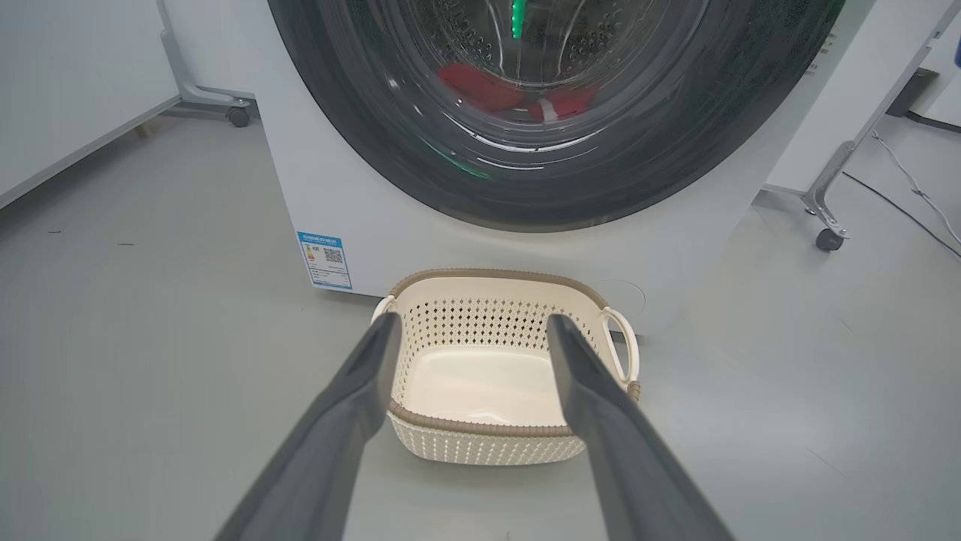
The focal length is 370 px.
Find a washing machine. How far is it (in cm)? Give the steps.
Location: (542, 136)
Edge pixels: (275, 167), (772, 167)
Apparent size = 772 - 275 = 497 px
True size: about 59.5 cm
Distance = focal length * true size / apparent size = 370 * 59.5 / 497 = 44.3 cm
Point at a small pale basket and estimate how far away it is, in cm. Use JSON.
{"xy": [465, 400], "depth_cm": 53.4}
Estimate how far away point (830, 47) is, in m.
0.311
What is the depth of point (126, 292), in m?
0.605
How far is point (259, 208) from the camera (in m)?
0.816
